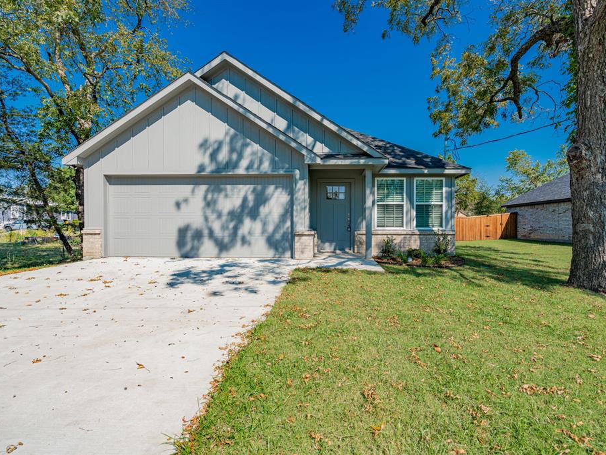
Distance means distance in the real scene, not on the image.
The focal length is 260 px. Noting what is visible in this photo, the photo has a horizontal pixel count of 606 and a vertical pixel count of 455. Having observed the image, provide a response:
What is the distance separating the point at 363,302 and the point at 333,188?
610 cm

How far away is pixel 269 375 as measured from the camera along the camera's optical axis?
2.47 m

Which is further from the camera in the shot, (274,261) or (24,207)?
(24,207)

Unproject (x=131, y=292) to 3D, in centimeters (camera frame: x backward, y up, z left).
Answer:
(-515, -124, 324)

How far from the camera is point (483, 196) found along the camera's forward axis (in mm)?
30663

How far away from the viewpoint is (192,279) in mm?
6011

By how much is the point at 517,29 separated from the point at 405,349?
38.9 ft

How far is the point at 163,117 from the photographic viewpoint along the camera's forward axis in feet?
27.6

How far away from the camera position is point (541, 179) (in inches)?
1270

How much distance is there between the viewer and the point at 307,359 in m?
2.72

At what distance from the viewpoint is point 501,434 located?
1.75m

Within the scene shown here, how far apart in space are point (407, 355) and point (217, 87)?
1106 centimetres

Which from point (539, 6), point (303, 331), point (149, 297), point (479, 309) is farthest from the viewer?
point (539, 6)

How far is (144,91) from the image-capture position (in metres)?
13.1

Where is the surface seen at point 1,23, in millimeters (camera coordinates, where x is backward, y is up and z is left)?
(-9384, 6883, 10130)

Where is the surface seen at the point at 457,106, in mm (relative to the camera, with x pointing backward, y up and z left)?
(-11364, 5482, -7004)

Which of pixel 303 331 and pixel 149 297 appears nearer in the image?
pixel 303 331

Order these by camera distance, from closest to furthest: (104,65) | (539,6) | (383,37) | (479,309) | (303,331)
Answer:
1. (303,331)
2. (479,309)
3. (539,6)
4. (383,37)
5. (104,65)

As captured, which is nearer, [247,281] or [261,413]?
[261,413]

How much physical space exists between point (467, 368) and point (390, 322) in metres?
1.18

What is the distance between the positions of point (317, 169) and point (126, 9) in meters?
12.0

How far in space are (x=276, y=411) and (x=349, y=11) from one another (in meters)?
12.6

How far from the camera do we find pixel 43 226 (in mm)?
11582
